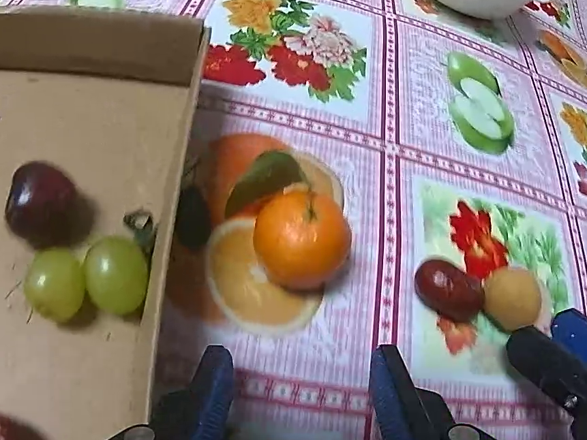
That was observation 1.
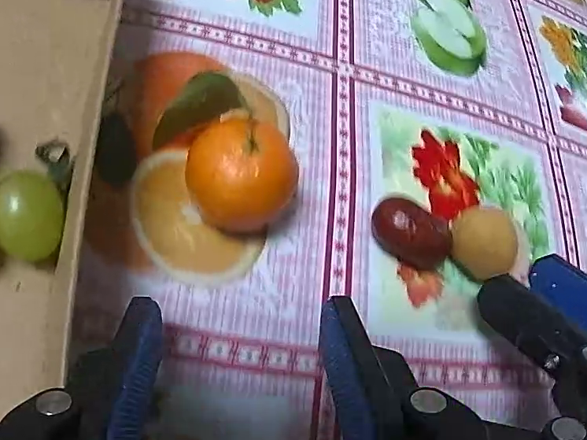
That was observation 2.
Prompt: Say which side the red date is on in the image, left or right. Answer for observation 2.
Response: right

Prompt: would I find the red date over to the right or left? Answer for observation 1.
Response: right

